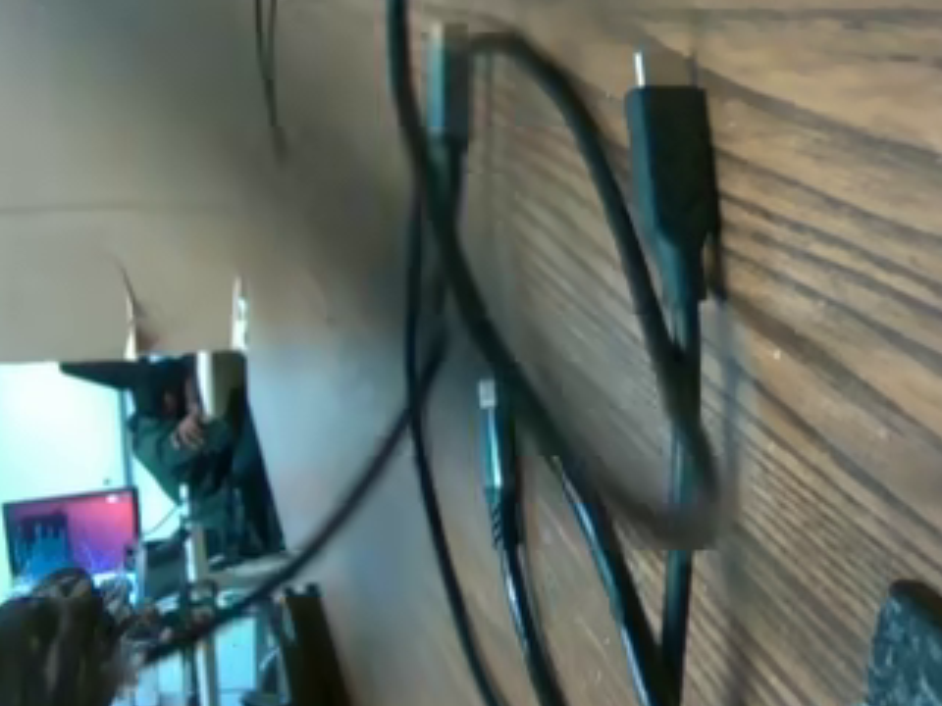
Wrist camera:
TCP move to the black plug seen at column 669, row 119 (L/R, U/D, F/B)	right by 2.6 centimetres / up by 3.0 centimetres / forward by 7.8 centimetres
